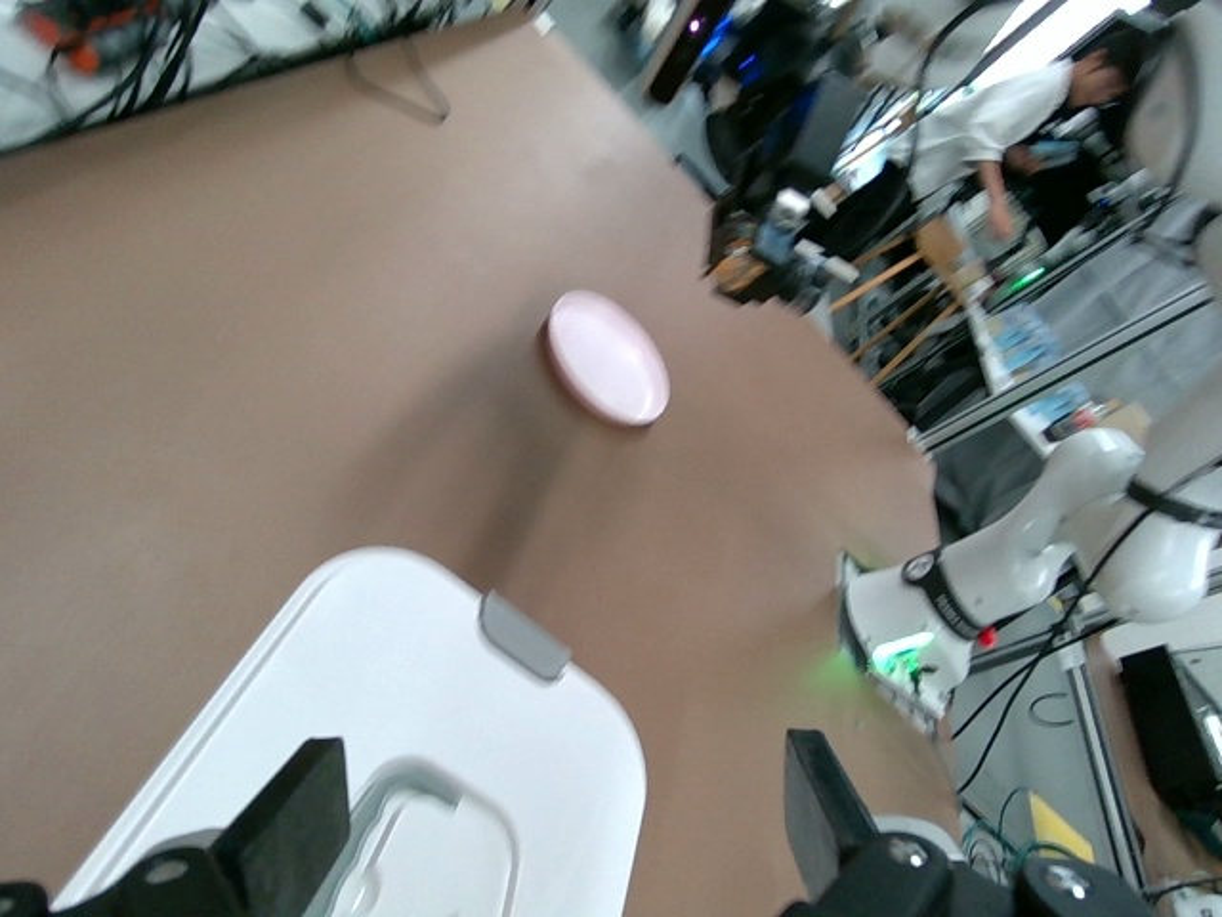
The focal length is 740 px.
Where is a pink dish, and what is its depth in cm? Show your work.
Location: (606, 356)
Edges: (552, 307), (660, 416)
Span in the image = sqrt((660 - 552)**2 + (416 - 307)**2) = 153 px
True span ~ 19.2 cm
Distance from the camera = focal length * true span / span in the image = 740 * 19.2 / 153 = 92.9 cm
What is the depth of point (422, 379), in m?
0.72
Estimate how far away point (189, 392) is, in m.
0.55
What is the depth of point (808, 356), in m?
1.47
